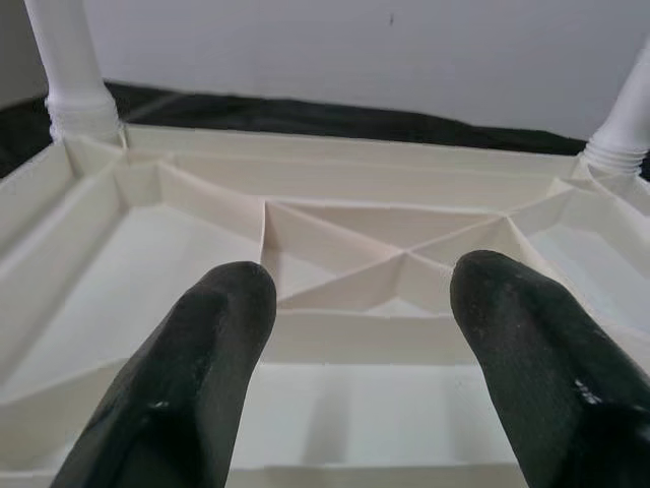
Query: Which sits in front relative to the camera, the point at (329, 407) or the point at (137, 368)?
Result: point at (137, 368)
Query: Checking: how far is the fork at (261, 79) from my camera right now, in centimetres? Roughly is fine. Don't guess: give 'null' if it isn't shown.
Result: null
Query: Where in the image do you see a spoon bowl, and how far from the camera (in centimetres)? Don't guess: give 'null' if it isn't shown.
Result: null
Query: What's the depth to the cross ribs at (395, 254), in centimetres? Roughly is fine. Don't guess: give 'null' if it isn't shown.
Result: 24
